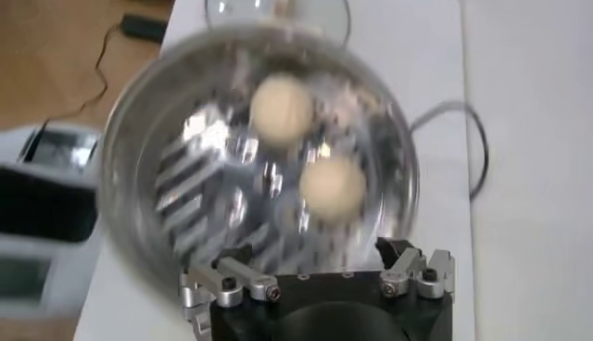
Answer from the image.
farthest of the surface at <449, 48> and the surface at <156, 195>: the surface at <449, 48>
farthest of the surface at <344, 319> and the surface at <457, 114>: the surface at <457, 114>
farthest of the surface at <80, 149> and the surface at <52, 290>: the surface at <80, 149>
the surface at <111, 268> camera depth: 42.9 centimetres
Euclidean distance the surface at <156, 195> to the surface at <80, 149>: 85.8 centimetres
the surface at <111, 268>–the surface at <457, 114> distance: 65.5 centimetres
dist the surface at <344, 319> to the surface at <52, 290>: 102.5 centimetres
